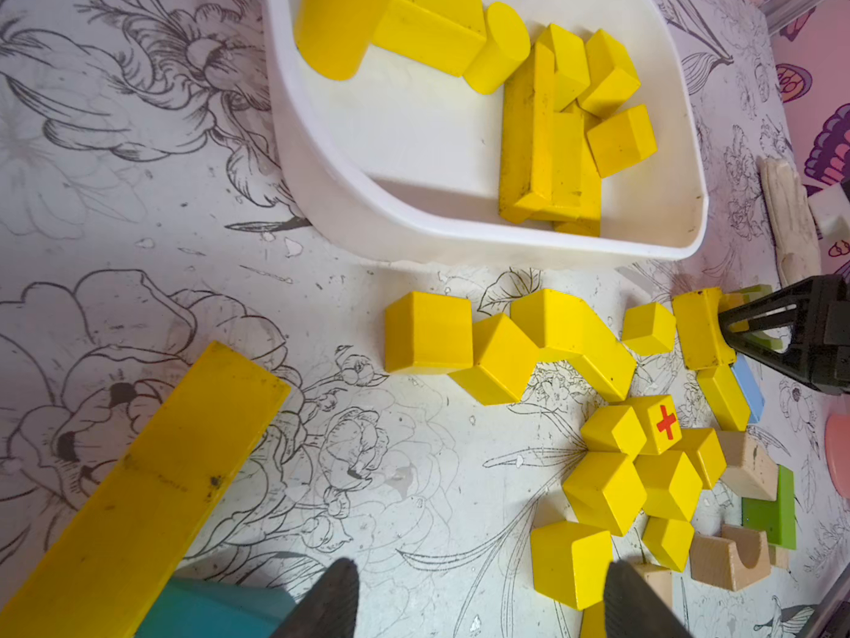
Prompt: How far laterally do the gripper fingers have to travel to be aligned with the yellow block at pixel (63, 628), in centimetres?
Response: left by 11.3cm

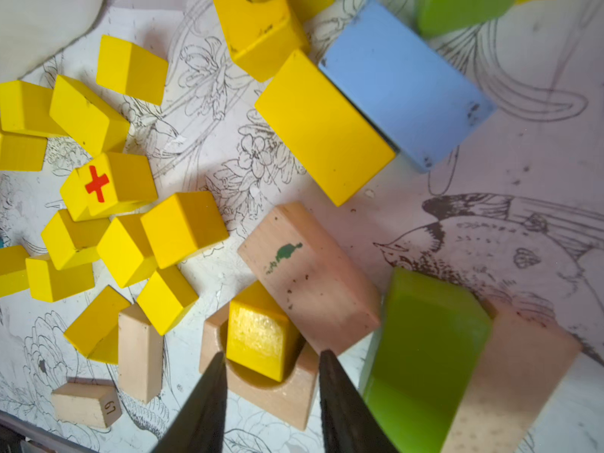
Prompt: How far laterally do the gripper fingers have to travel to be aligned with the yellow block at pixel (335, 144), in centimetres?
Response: right by 2.6cm

